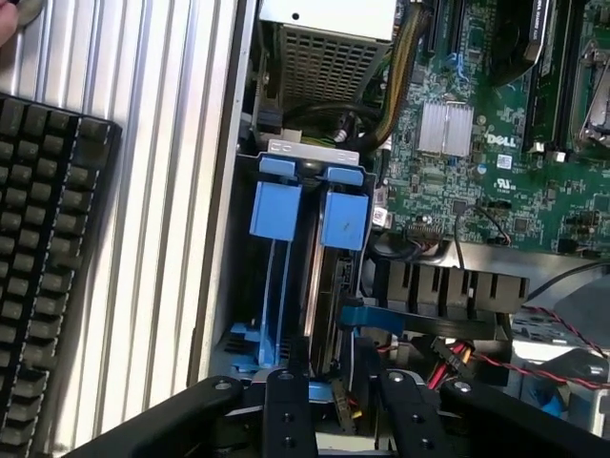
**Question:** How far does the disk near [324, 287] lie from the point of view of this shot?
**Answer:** 7.4 in

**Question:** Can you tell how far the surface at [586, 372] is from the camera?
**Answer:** 7.6 in

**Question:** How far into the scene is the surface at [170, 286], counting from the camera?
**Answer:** 13.3 in

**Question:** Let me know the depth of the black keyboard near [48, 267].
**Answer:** 11.8 in

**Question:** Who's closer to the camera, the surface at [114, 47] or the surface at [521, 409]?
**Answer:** the surface at [521, 409]

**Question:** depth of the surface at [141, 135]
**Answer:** 13.1 in

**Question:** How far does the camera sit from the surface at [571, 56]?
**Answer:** 12.8 in

